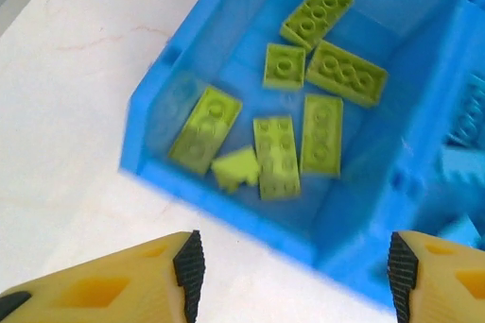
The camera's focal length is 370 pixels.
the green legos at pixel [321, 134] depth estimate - 0.304 m.
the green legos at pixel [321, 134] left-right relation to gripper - Right.
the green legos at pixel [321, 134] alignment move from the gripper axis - 0.024 m right, then 0.076 m down.
